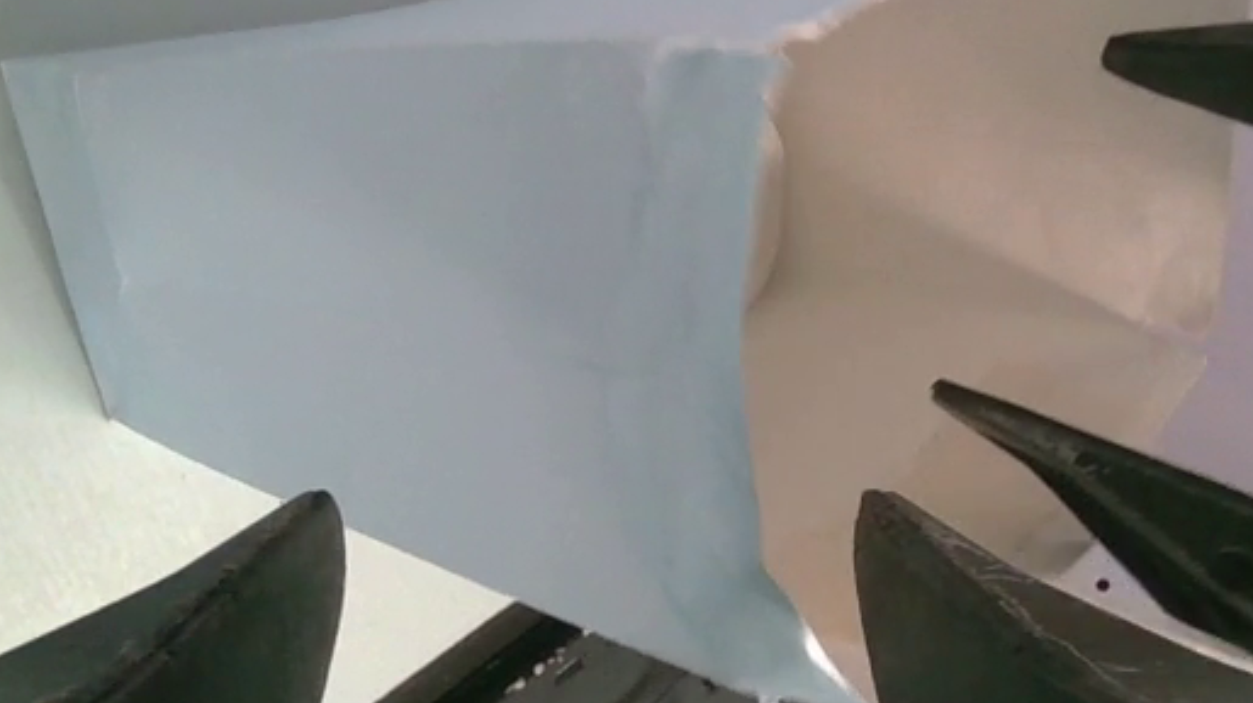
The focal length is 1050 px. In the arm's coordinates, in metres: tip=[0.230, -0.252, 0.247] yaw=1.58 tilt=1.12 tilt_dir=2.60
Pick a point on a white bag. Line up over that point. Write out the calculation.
White bag: at (419, 215)
Spot straight below the gripper: (16, 448)
Offset right in the image ≈ 0.003 m
Offset up in the image ≈ 0.048 m
Image right, in the arm's axes = (cos(yaw), sin(yaw)) = (cos(1.58), sin(1.58)) = (-0.009, 1.000)
Image up, in the arm's axes = (-sin(yaw), cos(yaw)) = (-1.000, -0.009)
Move = offset right × image right + offset up × image up = 0.003 × (-0.009, 1.000) + 0.048 × (-1.000, -0.009) = (-0.048, 0.003) m
Target = tip + move = (0.230, -0.252) + (-0.048, 0.003) = (0.182, -0.249) m
Distance to move = √((-0.048)² + 0.003²) = 0.048 m
Already lined up (within 0.02 m)? 0.048 ≥ 0.02, so no
